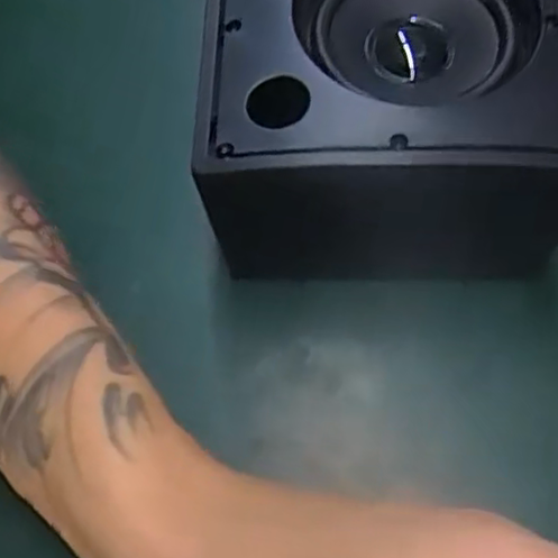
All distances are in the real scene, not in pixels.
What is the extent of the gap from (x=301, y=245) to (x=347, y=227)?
20 mm

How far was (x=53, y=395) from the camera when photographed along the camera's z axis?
0.668 ft

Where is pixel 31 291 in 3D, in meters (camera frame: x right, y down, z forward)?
(-0.071, 0.003, 0.219)

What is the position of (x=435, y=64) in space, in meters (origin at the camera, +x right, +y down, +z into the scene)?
(0.052, -0.072, 0.249)

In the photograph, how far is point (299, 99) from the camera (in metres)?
0.223

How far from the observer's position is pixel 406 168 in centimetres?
21.2

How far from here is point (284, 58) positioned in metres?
0.229

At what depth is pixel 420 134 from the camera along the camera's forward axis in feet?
0.694

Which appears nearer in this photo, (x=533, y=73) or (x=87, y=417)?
(x=87, y=417)

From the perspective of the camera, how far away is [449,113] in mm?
215

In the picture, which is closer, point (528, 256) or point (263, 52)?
point (263, 52)

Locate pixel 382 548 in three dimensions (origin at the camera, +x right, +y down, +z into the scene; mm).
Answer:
(23, 60, 167)

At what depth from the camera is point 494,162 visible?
0.688 feet

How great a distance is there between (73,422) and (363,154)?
0.107 meters

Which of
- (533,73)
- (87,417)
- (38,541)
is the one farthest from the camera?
(38,541)

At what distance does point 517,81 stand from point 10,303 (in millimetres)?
163

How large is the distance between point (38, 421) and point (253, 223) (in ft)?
0.301

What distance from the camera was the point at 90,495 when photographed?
0.189 m

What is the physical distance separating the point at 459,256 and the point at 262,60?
0.098 meters

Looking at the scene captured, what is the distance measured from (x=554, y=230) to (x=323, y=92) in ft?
0.296

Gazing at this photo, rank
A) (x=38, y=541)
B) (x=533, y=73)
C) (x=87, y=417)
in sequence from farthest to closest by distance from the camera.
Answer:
1. (x=38, y=541)
2. (x=533, y=73)
3. (x=87, y=417)

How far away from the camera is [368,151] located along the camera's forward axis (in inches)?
8.31

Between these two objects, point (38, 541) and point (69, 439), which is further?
point (38, 541)
